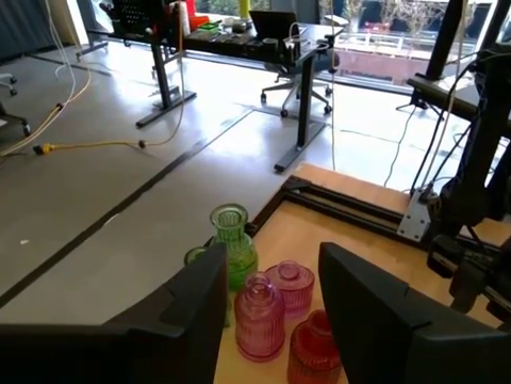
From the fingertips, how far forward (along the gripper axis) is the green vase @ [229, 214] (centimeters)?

31.8 cm

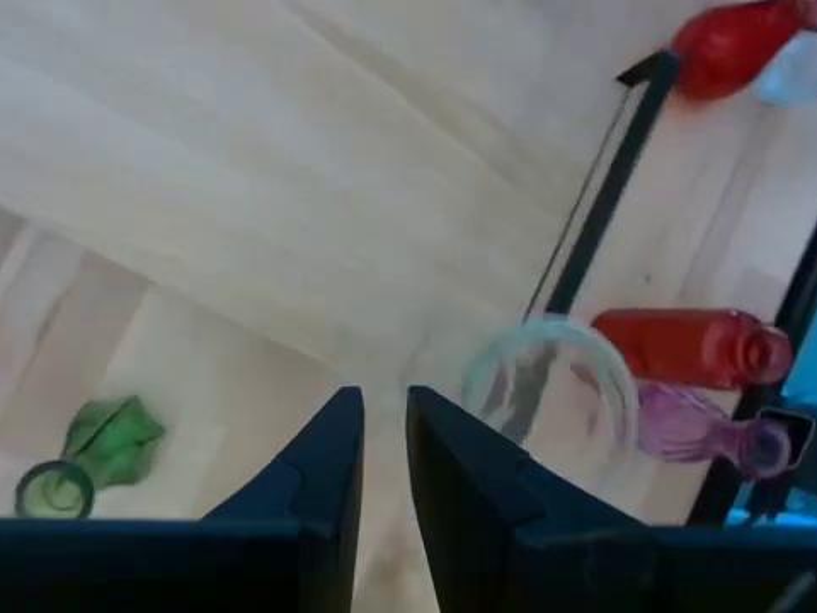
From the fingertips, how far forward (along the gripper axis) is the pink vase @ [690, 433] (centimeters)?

23.1 cm

